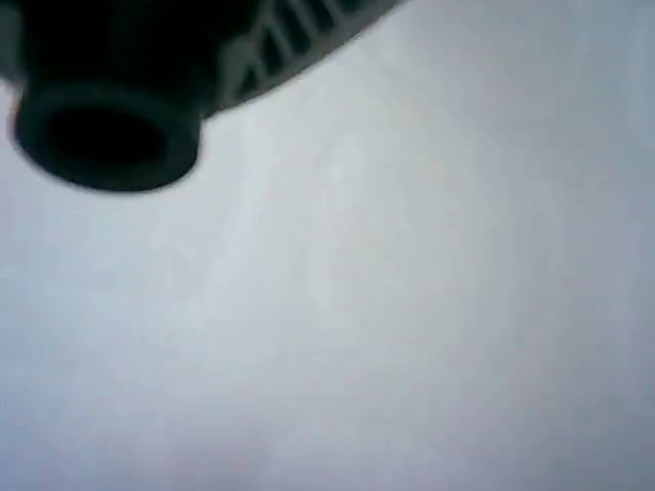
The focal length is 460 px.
(1) What depth does the camera see point (376,36) at?
A) 35.0 centimetres B) 67.0 centimetres C) 18.2 centimetres
Solution: C
(2) Could you estimate how far point (346,58) is from the camera?
A) 18.6 centimetres B) 10.0 centimetres
Solution: A
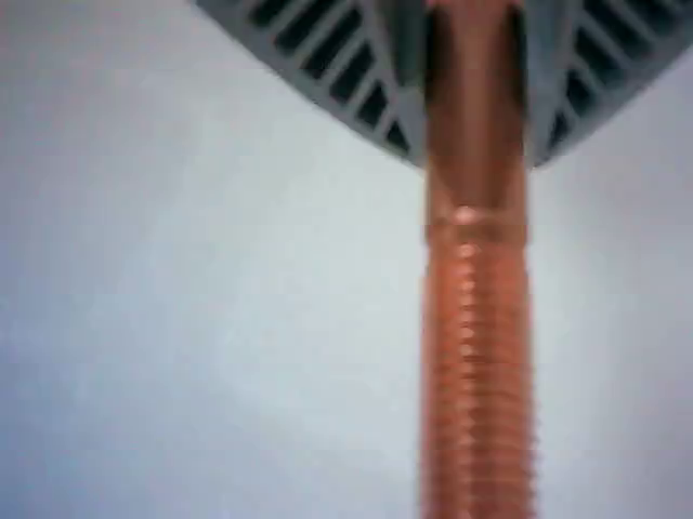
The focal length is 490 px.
(3) What depth does the camera see point (659,209) at?
A) 70.0 centimetres B) 17.7 centimetres C) 8.9 centimetres D) 35.2 centimetres
Solution: B
(4) Could you estimate how far point (595,149) is from the camera?
A) 30.2 centimetres B) 5.4 centimetres C) 9.6 centimetres D) 17.0 centimetres
Solution: D
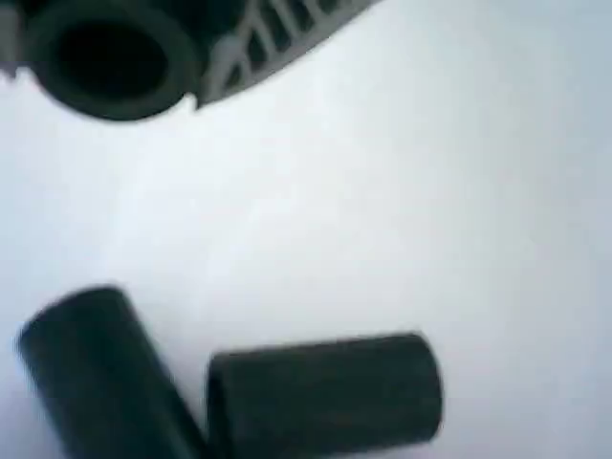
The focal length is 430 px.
(5) What depth does the camera see point (347,40) at?
A) 8.3 centimetres B) 16.0 centimetres
Solution: B
(6) Could you estimate how far point (545,85) is from the camera?
A) 16.4 centimetres B) 29.5 centimetres
Solution: A
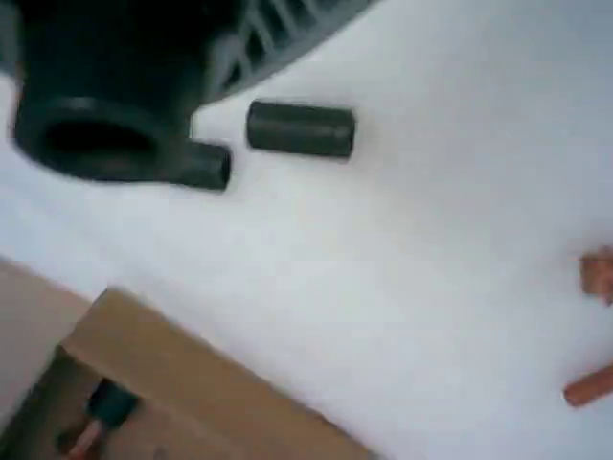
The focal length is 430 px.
(7) What depth does the camera see point (53,388) at?
A) 25.9 centimetres B) 49.7 centimetres C) 95.5 centimetres
Solution: A
(8) Could you estimate how far point (58,438) is from the camera?
A) 43.0 centimetres B) 24.6 centimetres
Solution: B
